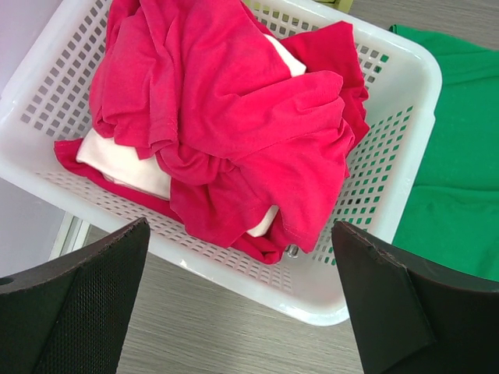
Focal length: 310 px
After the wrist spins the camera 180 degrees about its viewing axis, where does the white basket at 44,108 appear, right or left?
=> Right.
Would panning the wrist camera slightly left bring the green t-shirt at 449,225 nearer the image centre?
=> No.
